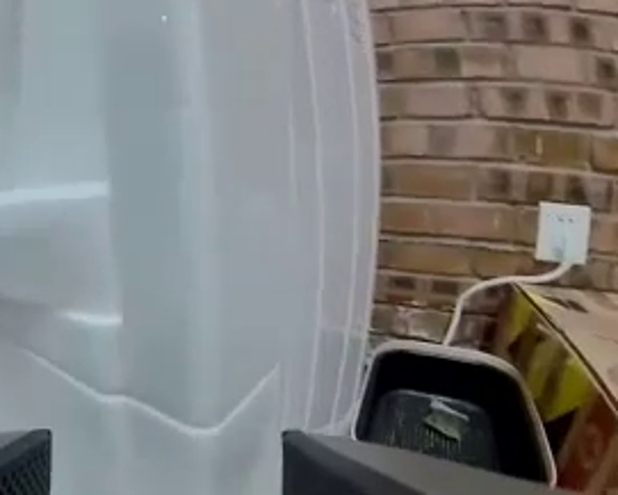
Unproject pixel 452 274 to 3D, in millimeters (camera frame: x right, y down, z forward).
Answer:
(231, 42, 583)

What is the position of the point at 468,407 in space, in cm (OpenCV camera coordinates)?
(21.4, 19.4, 43.9)

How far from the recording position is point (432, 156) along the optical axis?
558 millimetres

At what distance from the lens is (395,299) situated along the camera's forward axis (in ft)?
2.01

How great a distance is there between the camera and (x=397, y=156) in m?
0.57

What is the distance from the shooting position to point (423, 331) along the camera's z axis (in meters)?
0.61

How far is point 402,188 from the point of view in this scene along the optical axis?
576mm

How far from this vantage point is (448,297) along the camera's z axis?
23.23 inches

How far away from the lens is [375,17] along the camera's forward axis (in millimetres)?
526

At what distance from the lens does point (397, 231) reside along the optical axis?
1.933ft

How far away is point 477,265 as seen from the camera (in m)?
0.57
